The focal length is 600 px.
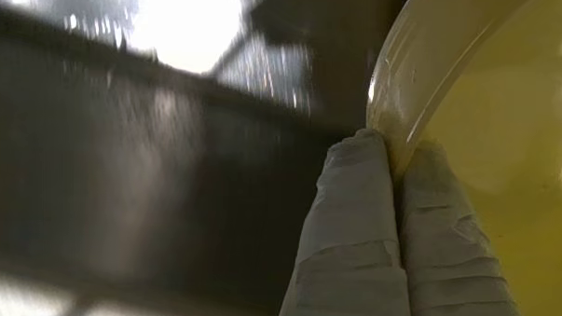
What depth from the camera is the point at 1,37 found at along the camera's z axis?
319 millimetres

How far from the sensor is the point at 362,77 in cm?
35.7

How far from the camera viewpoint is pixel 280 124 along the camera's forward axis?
0.337 m

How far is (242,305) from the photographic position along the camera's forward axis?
21.4 centimetres
